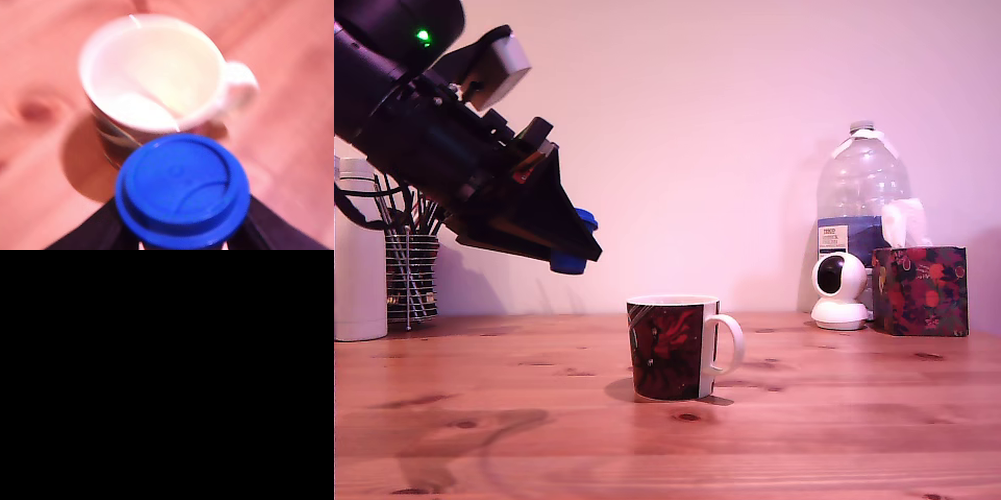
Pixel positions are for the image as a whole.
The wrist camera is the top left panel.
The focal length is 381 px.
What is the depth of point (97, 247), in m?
0.087
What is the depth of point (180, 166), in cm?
9.8
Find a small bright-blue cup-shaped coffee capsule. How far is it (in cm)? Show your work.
Position in the image: (183, 190)
Opposite edges: (115, 192), (249, 192)
Span in the image = 249 - 115 = 134 px
True span ≈ 3.4 cm
Distance = focal length · true span / span in the image = 381 · 3.4 / 134 = 9.7 cm
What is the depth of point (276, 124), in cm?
29.7
